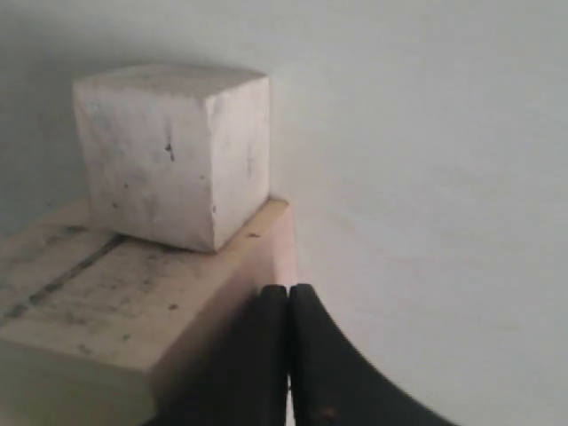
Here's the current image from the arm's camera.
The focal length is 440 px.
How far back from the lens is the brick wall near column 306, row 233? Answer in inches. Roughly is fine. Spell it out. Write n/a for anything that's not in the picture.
n/a
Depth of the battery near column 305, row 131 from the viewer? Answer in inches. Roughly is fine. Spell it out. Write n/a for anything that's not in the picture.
n/a
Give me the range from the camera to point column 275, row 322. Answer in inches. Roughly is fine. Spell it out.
four inches
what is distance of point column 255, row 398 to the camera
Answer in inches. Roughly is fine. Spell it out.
three inches
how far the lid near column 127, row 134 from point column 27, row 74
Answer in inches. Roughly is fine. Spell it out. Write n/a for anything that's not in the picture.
n/a
